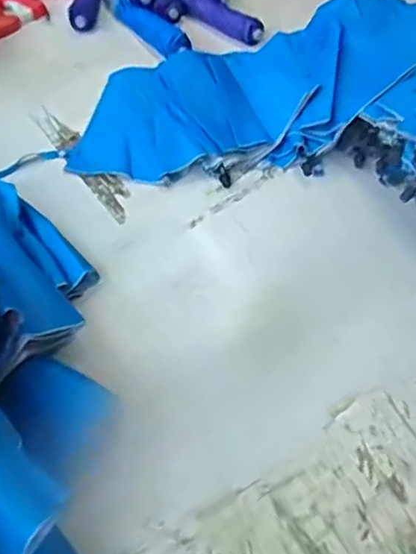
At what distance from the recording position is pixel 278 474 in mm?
550

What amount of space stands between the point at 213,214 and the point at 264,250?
0.309 feet

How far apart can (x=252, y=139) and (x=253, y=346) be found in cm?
35.9

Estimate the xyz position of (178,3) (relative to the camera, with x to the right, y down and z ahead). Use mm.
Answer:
(-59, -564, 1144)

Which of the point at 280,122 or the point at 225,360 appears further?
the point at 280,122

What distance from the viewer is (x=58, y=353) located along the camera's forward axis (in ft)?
2.06

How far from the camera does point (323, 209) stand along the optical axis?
77.3cm

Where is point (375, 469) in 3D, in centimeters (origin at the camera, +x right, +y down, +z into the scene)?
(16.5, 19.0, 54.8)

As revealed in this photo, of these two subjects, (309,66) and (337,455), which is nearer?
(337,455)

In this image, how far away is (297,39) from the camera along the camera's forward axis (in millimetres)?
949

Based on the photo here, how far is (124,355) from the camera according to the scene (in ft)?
2.03

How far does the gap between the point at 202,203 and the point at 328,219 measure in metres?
0.18

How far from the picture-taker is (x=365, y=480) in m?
0.54

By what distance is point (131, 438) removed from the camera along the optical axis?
552mm

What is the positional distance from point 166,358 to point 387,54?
579 mm

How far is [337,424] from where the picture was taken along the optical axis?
0.58 m

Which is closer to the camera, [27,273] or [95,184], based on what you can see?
[27,273]

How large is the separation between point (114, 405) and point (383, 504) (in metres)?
0.28

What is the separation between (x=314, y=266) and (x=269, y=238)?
0.251ft

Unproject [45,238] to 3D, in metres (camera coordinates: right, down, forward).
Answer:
(-0.214, -0.050, 0.745)

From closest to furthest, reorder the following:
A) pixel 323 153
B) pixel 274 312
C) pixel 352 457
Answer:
pixel 352 457
pixel 274 312
pixel 323 153

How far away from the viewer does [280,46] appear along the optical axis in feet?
3.12

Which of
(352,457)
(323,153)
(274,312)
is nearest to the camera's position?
(352,457)
